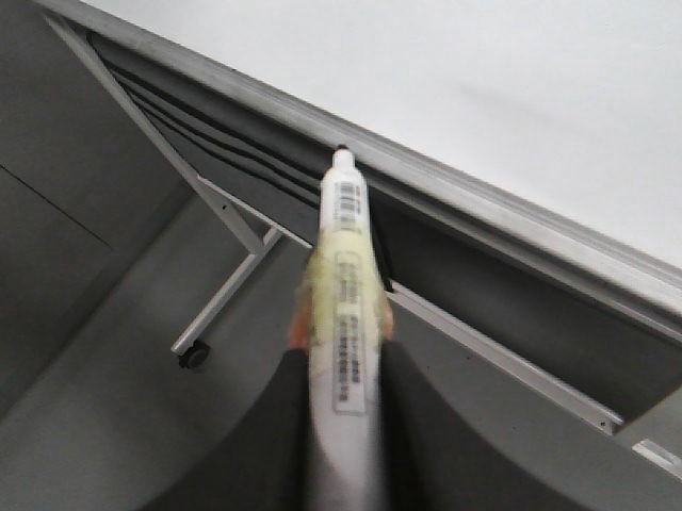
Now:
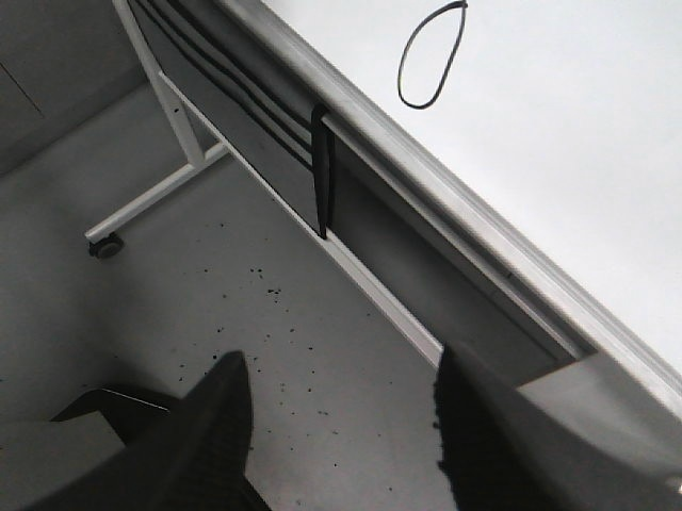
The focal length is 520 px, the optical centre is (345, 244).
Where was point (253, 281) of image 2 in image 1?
hidden
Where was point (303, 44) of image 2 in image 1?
[292, 99]
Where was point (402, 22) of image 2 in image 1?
[379, 41]
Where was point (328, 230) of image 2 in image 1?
[392, 281]
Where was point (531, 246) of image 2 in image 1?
[602, 236]
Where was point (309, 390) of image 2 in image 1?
hidden
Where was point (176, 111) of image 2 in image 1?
[224, 208]
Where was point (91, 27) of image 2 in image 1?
[134, 156]
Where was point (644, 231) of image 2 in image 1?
out of view
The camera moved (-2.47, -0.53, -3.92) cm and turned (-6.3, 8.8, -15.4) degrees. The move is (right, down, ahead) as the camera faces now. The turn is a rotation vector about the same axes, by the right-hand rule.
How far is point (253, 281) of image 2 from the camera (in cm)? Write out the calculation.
In image 1: hidden, so can't triangulate
Depth by eye ≈ 114.0 cm
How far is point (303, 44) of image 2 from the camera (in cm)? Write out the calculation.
In image 1: (292, 99)
Lens distortion: small
Without the rotation = (292, 99) rotated by (6.3, -8.8, 15.4) degrees = (258, 11)
Shift in x = 258 - 303 = -45 px
Pixels from centre = 258 - 345 = -87 px
Depth = (focal length · move right - pixels from centre · move ahead) / shift = (520 · (-2.47) - (-87) · (-3.92)) / (-45) = (-1284.4 - 341.04) / (-45) = -1625.44 / (-45) = 36.1 cm
